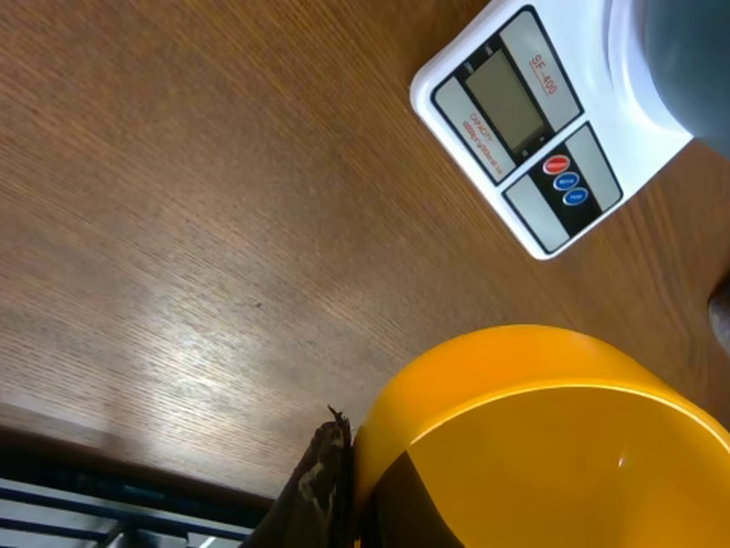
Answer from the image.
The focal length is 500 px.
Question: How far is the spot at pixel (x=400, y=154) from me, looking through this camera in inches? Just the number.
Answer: 9.6

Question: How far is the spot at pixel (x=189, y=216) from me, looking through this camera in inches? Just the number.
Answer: 8.7

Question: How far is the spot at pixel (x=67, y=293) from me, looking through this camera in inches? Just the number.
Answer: 8.6

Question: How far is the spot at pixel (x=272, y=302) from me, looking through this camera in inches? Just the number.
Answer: 10.4

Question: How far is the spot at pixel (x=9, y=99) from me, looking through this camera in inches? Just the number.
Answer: 6.8

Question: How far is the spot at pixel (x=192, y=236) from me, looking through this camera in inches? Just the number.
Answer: 8.9

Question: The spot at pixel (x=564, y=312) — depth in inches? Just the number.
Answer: 14.6

